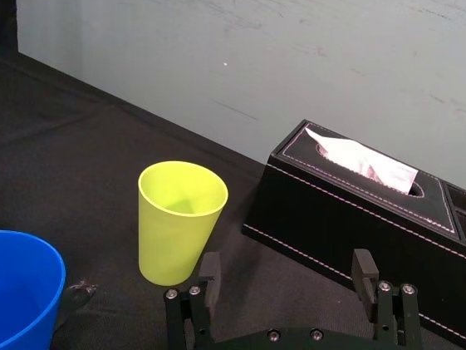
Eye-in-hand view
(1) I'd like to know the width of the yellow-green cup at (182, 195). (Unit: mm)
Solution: roughly 53 millimeters
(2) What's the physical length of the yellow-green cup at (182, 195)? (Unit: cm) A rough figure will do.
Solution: roughly 9 centimeters
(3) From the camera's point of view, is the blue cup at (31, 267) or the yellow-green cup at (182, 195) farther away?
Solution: the yellow-green cup
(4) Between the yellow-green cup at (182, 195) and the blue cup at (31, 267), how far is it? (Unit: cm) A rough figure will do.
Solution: roughly 12 centimeters
